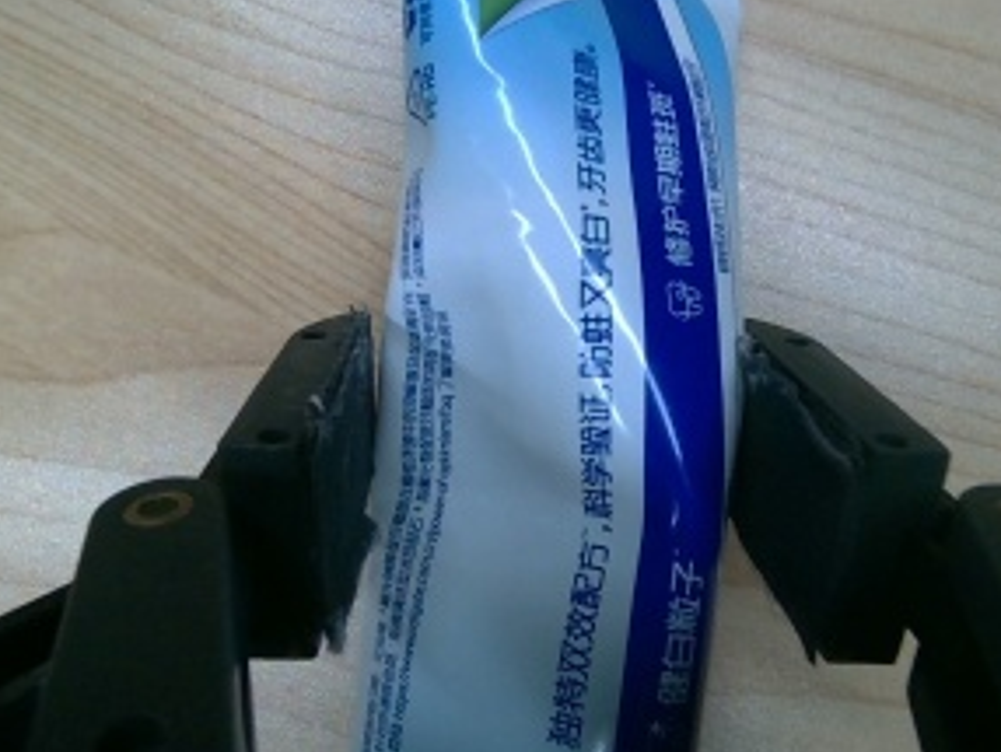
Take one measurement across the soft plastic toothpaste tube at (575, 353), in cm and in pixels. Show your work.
True size ~ 3.8 cm
Edge pixels: (385, 343), (734, 362)
Size in pixels = sqrt((734 - 385)**2 + (362 - 343)**2) = 350 px
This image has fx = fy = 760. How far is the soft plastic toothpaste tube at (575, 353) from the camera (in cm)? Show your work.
Distance from the camera = focal length * true size / size in pixels = 760 * 3.8 / 350 = 8.3 cm
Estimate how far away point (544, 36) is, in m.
0.087
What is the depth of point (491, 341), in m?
0.088
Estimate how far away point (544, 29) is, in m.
0.088
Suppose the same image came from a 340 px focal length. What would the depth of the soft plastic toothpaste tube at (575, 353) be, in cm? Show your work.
Distance from the camera = focal length * true size / size in pixels = 340 * 3.8 / 350 = 3.7 cm
